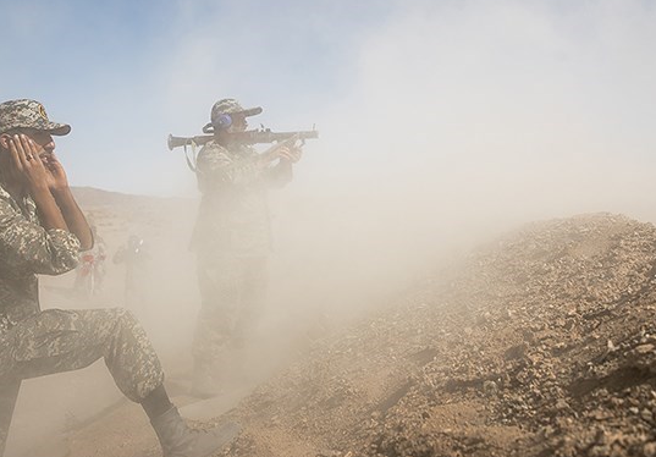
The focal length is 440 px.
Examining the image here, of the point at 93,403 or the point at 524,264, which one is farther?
the point at 93,403

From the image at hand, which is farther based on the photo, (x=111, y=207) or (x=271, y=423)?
(x=111, y=207)

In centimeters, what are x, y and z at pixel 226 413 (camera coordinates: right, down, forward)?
(-112, 202, 495)

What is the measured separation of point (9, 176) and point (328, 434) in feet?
10.6

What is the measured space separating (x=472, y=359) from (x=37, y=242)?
3.32 meters

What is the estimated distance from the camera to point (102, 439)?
510 centimetres

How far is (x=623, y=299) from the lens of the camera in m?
3.39

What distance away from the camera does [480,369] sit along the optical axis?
10.5 ft

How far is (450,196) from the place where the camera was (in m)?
26.8

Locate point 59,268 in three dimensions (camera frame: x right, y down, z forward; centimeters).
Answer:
(-200, 29, 320)

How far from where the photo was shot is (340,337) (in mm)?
5853

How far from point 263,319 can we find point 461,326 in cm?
544

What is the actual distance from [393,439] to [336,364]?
93.3 inches

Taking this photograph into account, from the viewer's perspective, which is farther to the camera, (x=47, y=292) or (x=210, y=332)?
(x=47, y=292)

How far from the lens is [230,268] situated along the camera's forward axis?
20.5 ft

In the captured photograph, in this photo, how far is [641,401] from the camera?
80.1 inches

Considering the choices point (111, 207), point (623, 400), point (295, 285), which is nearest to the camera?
point (623, 400)

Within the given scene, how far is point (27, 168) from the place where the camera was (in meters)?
3.24

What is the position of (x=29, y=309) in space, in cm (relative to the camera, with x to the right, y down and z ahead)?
(-236, 64, 343)

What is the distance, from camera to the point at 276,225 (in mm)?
28329

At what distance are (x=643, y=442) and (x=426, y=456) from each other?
970mm

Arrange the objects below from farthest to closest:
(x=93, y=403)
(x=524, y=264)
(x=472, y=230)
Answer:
1. (x=472, y=230)
2. (x=93, y=403)
3. (x=524, y=264)

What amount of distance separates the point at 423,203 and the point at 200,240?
68.6 ft
